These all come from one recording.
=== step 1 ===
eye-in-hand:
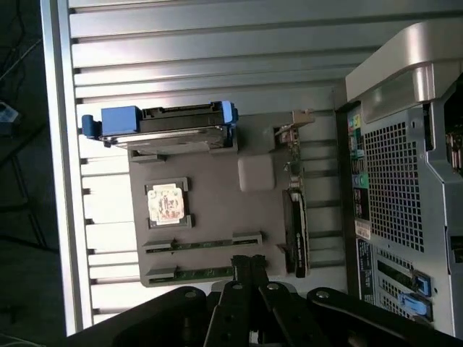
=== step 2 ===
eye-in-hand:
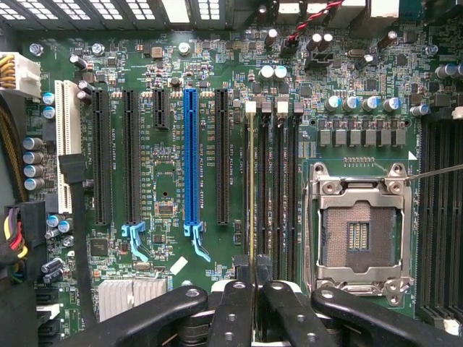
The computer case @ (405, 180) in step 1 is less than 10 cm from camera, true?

No

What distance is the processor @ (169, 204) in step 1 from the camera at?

35.1 cm

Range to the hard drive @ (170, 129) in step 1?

21.9 cm

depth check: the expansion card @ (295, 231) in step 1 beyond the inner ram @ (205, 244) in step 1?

No

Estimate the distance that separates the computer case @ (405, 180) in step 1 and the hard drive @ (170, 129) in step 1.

20.4 cm

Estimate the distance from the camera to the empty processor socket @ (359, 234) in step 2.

20.0 cm

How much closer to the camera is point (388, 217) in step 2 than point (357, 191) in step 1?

14.3 cm

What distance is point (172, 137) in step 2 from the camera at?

19.7 cm

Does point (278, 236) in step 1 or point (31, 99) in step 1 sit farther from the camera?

Point (31, 99) in step 1

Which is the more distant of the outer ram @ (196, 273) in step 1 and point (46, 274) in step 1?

Point (46, 274) in step 1

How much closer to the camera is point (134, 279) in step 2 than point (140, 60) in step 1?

17.2 cm

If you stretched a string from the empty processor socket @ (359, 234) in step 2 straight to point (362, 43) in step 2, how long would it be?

13.4 cm

